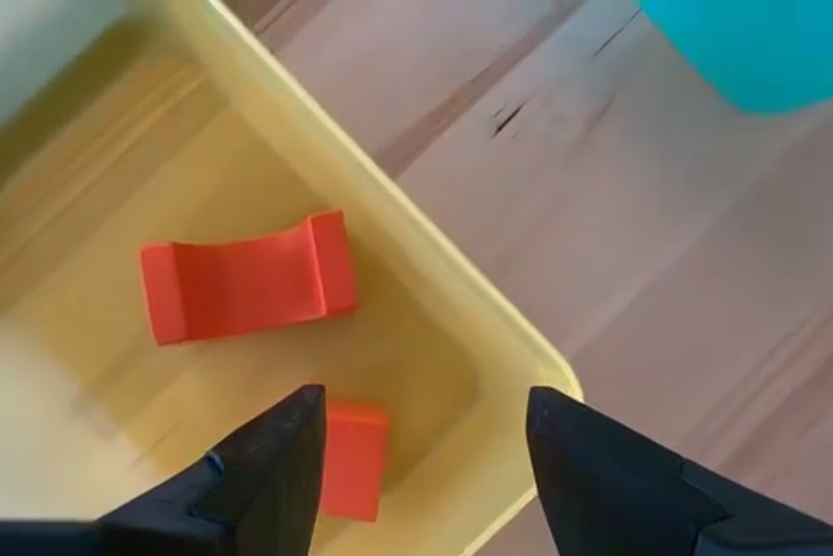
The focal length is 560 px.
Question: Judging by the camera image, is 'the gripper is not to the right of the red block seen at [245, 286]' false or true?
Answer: False.

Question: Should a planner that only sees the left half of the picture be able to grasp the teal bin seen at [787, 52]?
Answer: No.

